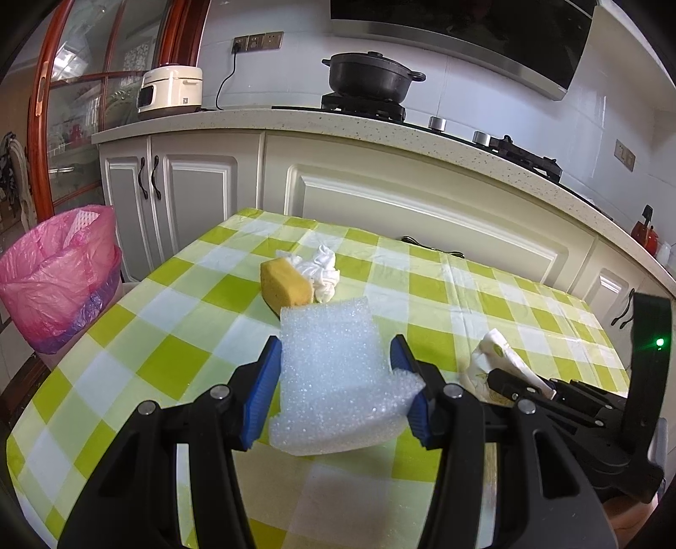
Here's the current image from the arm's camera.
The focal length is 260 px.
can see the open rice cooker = no
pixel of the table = [182, 362]
